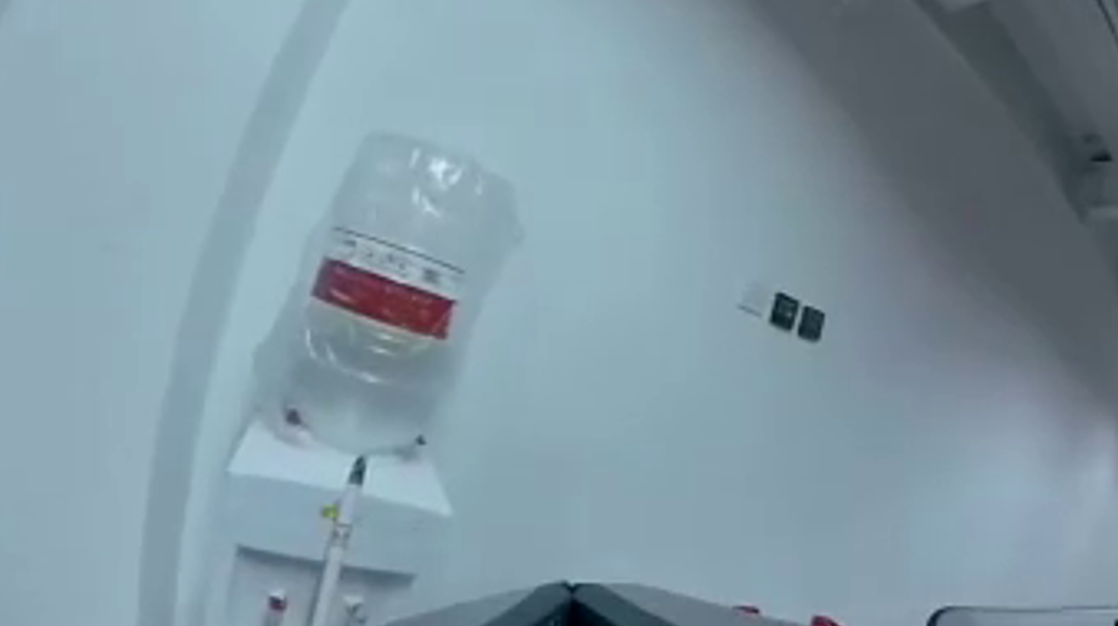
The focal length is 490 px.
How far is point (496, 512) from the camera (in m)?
1.102
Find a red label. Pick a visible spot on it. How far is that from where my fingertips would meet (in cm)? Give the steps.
Where the fingertips would meet: pixel (614, 560), depth ≈ 11.0 cm
Red label: pixel (371, 294), depth ≈ 62.0 cm
Forward = object depth − fingertip depth = 62.0 − 11.0 = 51.0 cm
Right of the fingertips ≈ -28.1 cm
Down from the fingertips ≈ -10.3 cm
Total distance = √(forward² + right² + down²) = √(51.0² + (-28.1)² + (-10.3)²) = 59.1 cm
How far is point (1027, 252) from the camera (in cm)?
206.5
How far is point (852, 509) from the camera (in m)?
1.590
